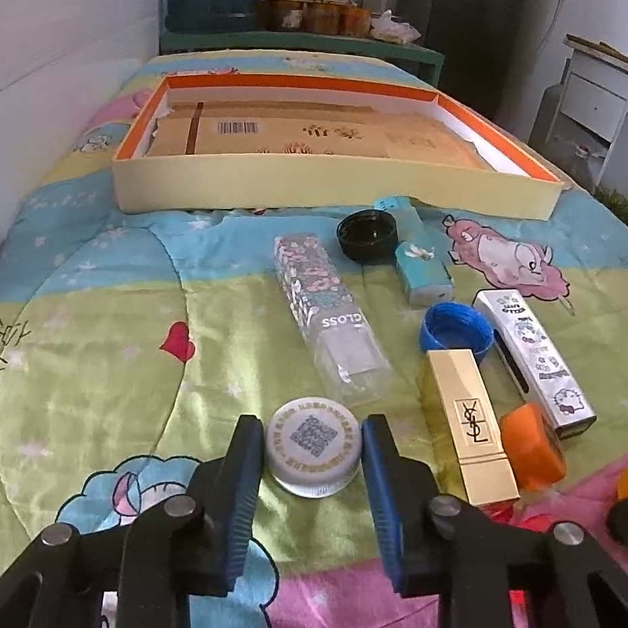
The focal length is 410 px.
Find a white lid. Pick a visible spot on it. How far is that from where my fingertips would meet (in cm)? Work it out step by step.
Where the fingertips would meet: at (312, 427), depth ≈ 13.1 cm
White lid: at (312, 437), depth ≈ 11.6 cm
Forward = object depth - fingertip depth = 11.6 - 13.1 = -1.5 cm
Right of the fingertips ≈ 0.0 cm
Down from the fingertips ≈ -0.1 cm
Total distance = sqrt(forward^2 + right^2 + down^2) = sqrt((-1.5)^2 + 0.0^2 + (-0.1)^2) = 1.5 cm
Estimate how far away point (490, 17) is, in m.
1.623
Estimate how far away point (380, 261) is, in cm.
20.2
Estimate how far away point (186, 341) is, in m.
0.153
